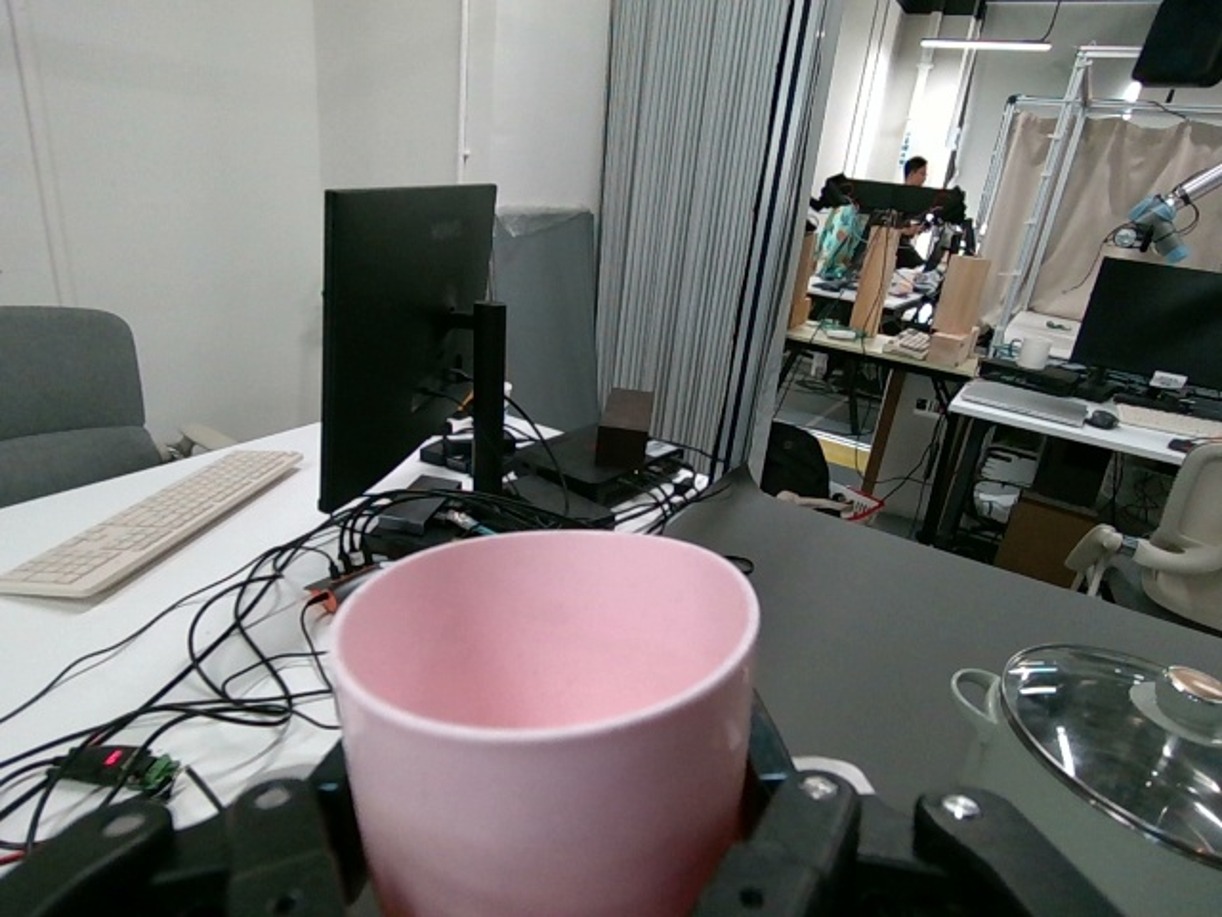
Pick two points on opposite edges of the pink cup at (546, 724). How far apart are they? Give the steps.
Actual size: about 5.8 cm
Endpoints: (342, 724), (747, 724)
Size in pixels = 747 - 342 = 405 px
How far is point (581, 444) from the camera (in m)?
1.287
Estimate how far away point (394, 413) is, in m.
0.861
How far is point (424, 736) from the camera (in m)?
0.092
